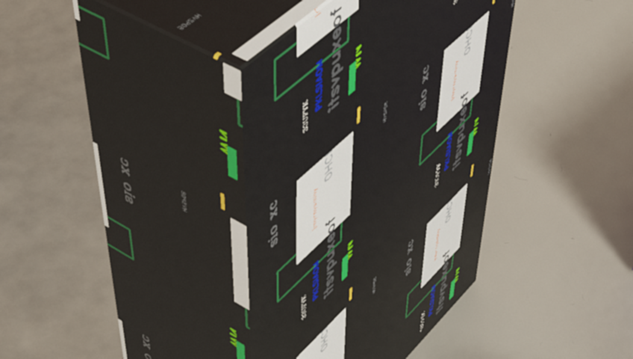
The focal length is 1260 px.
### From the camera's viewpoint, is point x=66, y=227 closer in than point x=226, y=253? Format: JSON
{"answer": false}

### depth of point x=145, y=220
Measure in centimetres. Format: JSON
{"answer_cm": 41.9}

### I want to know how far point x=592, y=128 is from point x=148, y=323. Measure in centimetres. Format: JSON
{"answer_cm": 31.3}

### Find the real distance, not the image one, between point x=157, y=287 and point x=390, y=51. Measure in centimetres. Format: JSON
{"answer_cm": 11.5}

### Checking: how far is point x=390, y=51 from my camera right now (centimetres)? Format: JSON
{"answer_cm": 41.6}

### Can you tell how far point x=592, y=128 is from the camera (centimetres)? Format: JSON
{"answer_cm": 67.7}

